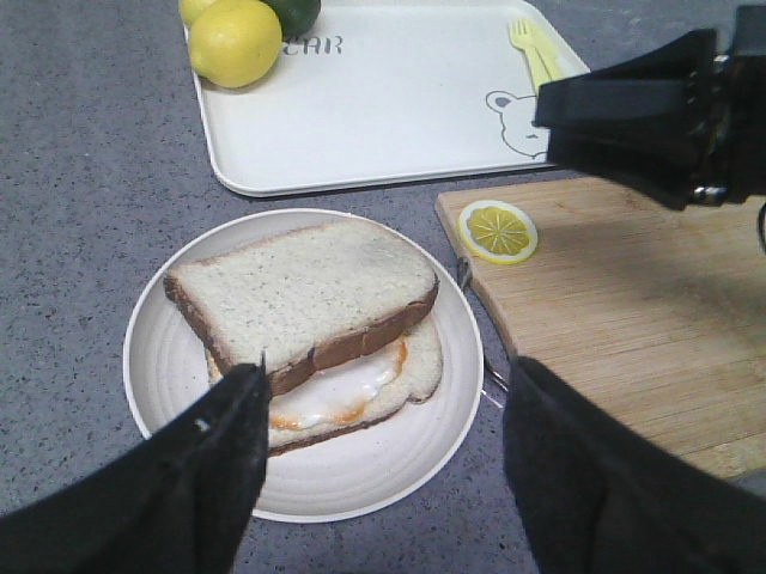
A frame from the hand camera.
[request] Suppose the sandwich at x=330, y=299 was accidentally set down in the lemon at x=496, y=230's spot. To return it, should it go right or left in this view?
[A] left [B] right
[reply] [A]
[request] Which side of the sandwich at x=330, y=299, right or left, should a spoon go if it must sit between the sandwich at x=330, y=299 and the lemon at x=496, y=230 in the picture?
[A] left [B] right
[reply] [B]
